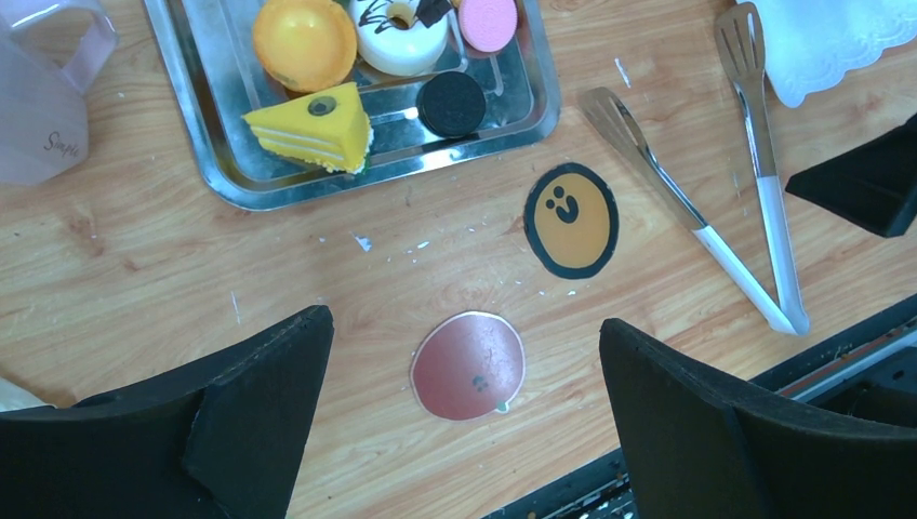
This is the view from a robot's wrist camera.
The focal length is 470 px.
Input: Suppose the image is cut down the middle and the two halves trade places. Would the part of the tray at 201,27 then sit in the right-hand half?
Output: Yes.
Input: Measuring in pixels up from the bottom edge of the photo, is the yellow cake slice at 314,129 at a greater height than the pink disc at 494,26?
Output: No.
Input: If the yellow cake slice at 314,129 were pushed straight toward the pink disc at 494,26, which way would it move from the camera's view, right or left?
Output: Right.
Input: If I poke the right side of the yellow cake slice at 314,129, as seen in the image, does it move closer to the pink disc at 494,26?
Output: No.
